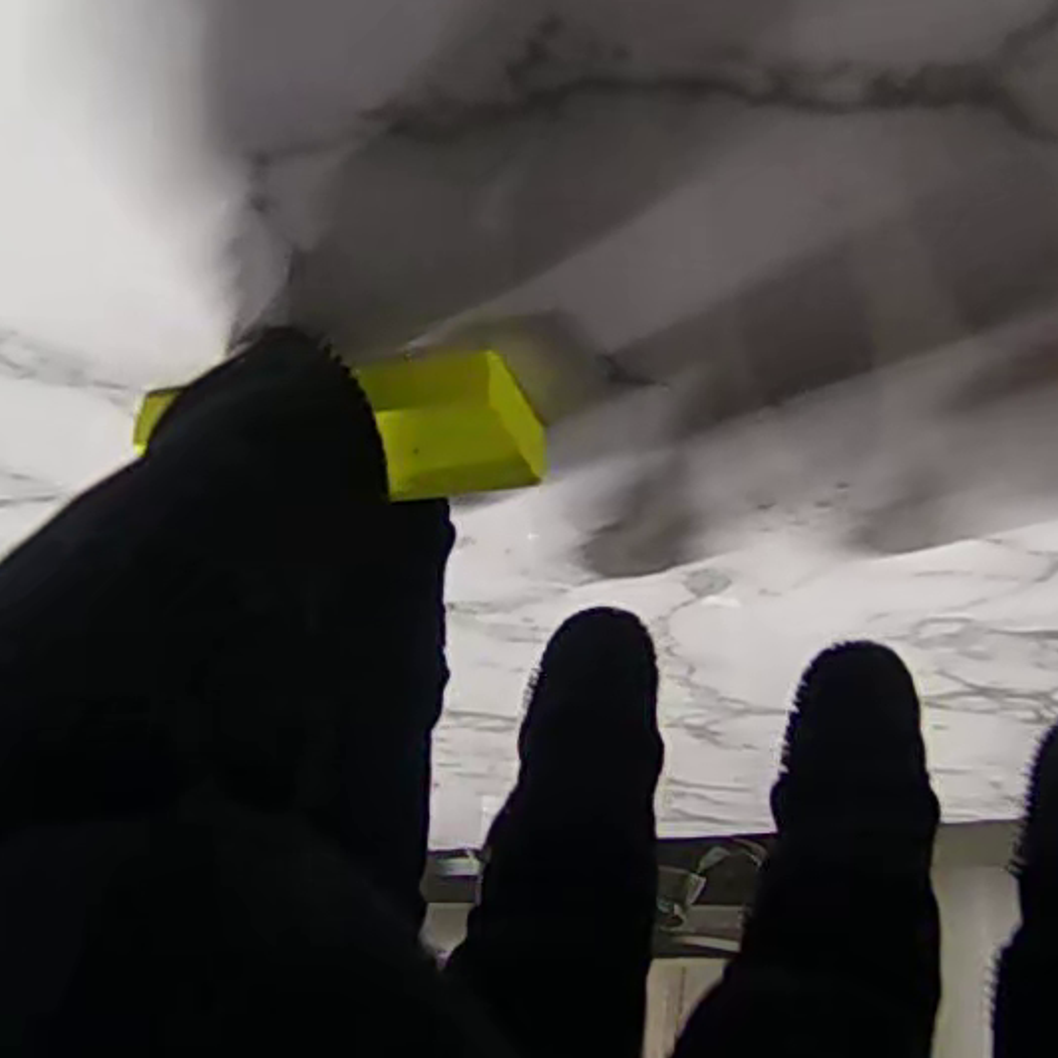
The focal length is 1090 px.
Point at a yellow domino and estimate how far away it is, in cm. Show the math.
Position in the image: (464, 440)
Edge pixels: (441, 352), (463, 492)
Size in the image = √((463 - 441)² + (492 - 352)²) = 142 px
Physical size ≈ 1.6 cm
Distance from the camera = focal length · physical size / size in the image = 1090 · 1.6 / 142 = 12.3 cm
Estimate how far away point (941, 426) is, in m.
0.13
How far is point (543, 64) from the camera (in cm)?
7.8
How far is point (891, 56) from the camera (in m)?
0.08
